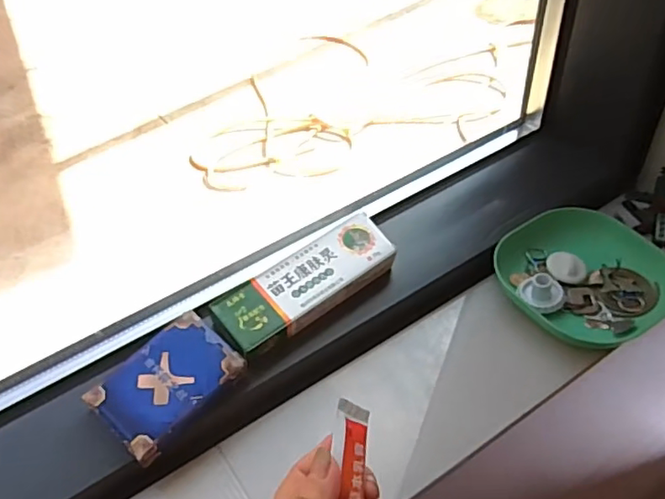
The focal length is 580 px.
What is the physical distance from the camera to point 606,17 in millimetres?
482

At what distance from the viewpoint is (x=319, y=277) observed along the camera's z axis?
1.409 ft

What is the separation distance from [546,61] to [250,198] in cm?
207.4

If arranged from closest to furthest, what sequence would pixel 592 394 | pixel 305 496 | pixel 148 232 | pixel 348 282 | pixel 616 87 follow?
pixel 305 496 → pixel 348 282 → pixel 616 87 → pixel 592 394 → pixel 148 232

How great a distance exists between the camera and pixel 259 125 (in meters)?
2.89

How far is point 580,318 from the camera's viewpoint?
0.46 meters

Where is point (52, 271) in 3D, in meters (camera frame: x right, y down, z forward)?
(-1.142, 0.091, 2.362)

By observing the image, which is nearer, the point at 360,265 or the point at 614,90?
the point at 360,265

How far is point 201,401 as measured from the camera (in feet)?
1.24

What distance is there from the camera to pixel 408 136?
2.57 m

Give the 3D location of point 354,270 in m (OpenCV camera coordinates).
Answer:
(0.016, 0.016, 0.433)

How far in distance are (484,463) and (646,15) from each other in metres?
1.30

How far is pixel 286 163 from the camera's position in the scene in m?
2.71

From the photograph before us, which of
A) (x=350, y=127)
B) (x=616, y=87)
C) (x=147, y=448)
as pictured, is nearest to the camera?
(x=147, y=448)

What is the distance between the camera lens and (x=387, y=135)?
2640 mm

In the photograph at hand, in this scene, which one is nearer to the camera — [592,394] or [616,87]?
[616,87]

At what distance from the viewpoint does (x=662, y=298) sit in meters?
0.46

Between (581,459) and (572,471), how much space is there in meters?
0.04

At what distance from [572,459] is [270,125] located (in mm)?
2014

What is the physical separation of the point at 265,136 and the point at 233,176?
28.8 centimetres

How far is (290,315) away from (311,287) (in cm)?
2.8

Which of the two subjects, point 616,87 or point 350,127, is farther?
point 350,127

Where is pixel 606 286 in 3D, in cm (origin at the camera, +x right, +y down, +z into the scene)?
(22.0, 3.0, 47.2)
